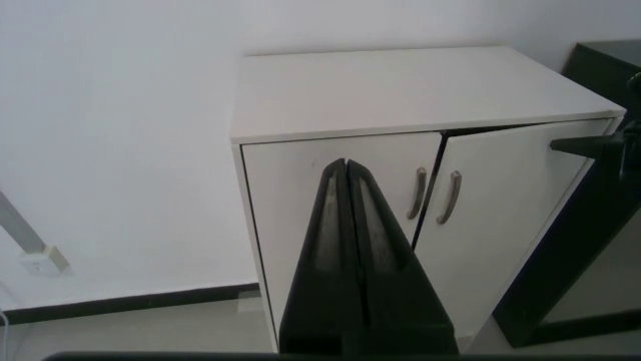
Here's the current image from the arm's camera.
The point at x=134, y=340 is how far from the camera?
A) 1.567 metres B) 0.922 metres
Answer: B
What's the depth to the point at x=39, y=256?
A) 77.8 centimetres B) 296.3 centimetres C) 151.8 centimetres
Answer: A
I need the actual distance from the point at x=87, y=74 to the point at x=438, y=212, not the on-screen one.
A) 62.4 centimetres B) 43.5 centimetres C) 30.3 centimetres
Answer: A
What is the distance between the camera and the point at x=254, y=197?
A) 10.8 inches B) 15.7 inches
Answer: B
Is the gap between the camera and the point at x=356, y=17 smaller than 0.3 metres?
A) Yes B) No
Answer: B
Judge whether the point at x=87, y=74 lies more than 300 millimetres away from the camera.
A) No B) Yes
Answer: B
